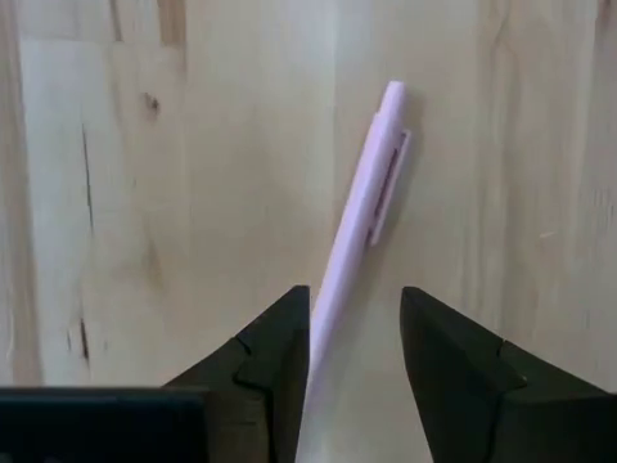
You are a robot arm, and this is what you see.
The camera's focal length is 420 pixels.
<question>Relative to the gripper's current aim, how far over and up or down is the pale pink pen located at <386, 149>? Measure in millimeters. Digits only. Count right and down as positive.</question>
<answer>(9, -37)</answer>
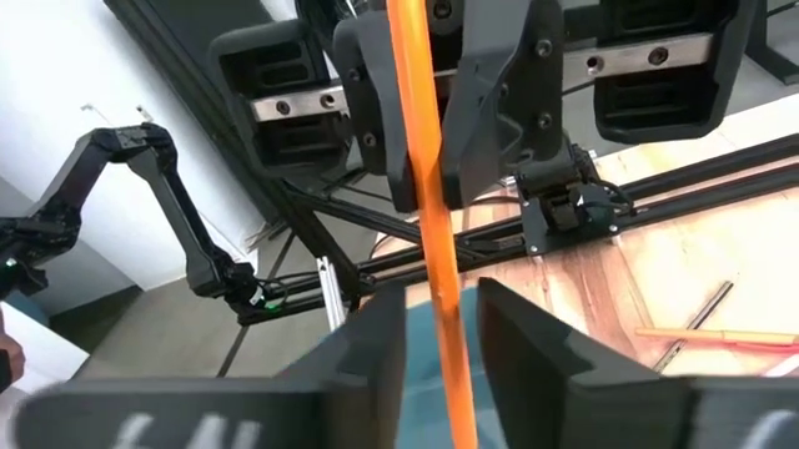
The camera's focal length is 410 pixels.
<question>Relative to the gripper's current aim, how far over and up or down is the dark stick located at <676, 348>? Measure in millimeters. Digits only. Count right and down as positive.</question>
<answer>(265, 208)</answer>
